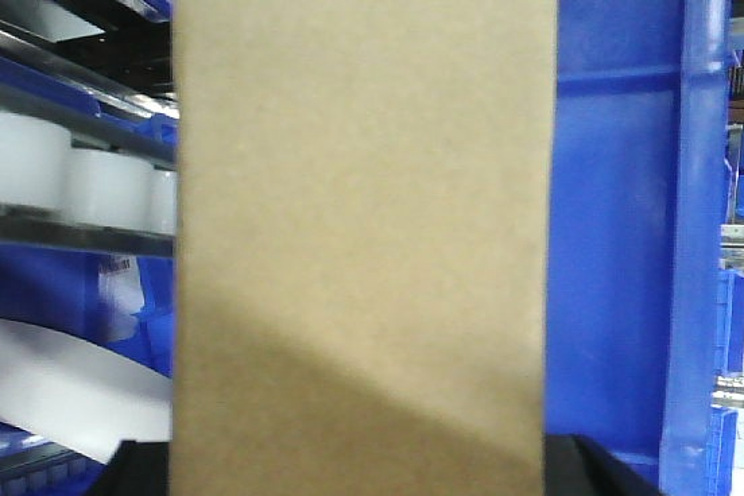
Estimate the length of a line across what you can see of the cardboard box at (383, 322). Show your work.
Real size ≈ 4.5 cm
Edge pixels: (178, 321), (545, 324)
Size in the image = √((545 - 178)² + (324 - 321)²) = 367 px
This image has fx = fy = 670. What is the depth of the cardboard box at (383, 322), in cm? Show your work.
Depth = focal length × real size / size in the image = 670 × 4.5 / 367 = 8.2 cm
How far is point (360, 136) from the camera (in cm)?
8.1
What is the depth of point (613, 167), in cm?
24.2
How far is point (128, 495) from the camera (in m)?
0.083
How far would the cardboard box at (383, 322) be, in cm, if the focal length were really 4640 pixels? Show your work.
Depth = focal length × real size / size in the image = 4640 × 4.5 / 367 = 56.9 cm
